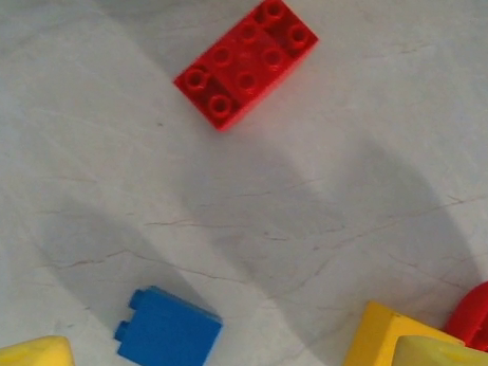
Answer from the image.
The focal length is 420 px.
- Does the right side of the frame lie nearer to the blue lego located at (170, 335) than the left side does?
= no
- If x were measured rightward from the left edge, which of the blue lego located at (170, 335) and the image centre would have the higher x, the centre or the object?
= the centre
